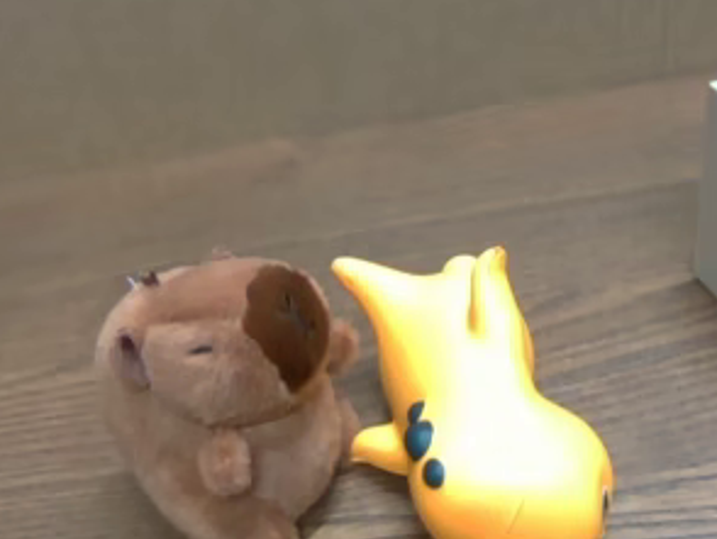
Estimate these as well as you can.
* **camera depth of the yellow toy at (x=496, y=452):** 238 millimetres.
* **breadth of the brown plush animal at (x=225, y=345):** 97 millimetres.
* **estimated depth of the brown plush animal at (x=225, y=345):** 246 millimetres.
